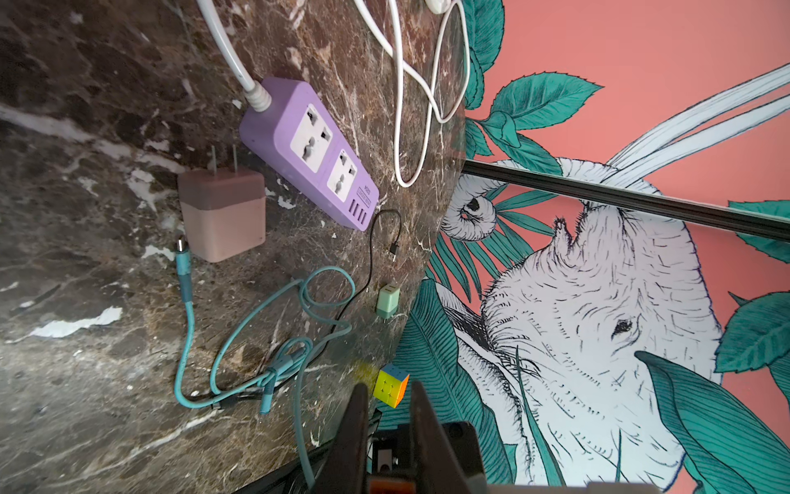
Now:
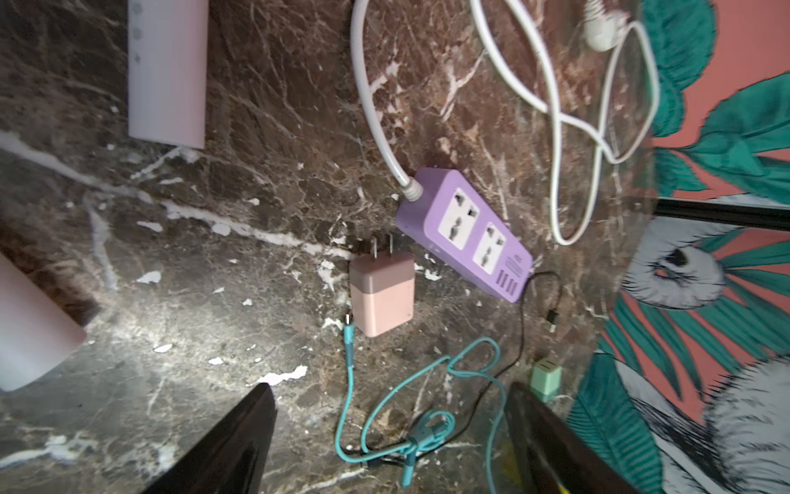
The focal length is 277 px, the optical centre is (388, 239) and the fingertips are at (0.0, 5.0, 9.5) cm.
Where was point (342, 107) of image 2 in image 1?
out of view
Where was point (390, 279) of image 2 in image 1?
[233, 194]
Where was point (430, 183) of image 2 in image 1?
[279, 93]
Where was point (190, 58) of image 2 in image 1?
out of view
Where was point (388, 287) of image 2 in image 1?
[232, 204]
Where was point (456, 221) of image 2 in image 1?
[309, 141]
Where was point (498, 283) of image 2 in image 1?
[350, 211]
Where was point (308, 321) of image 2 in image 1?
[117, 249]
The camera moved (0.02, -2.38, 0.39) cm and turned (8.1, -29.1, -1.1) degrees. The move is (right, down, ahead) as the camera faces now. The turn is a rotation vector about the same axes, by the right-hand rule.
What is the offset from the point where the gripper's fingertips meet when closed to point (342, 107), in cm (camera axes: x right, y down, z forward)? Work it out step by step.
In image 1: out of view, so can't triangulate
Depth by eye ≈ 16.6 cm
Right of the camera ≈ -2.7 cm
Down from the camera ≈ -7.4 cm
From the fingertips = (right, down, depth) - fingertips = (-2.7, -7.4, 16.6) - (0.0, 5.0, 9.5) = (-2.7, -12.4, 7.1) cm
Would closing now pinch that exact spot? no
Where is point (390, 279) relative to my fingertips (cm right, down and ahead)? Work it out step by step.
In image 1: (233, 194)
Lens distortion: small, but non-square pixels can throw off triangulation
Depth by eye ≈ 17.9 cm
Right of the camera ≈ 0.1 cm
Down from the camera ≈ 2.4 cm
From the fingertips = (right, down, depth) - fingertips = (0.1, 2.4, 17.9) - (0.0, 5.0, 9.5) = (0.1, -2.6, 8.4) cm
Would closing now pinch that exact spot? no
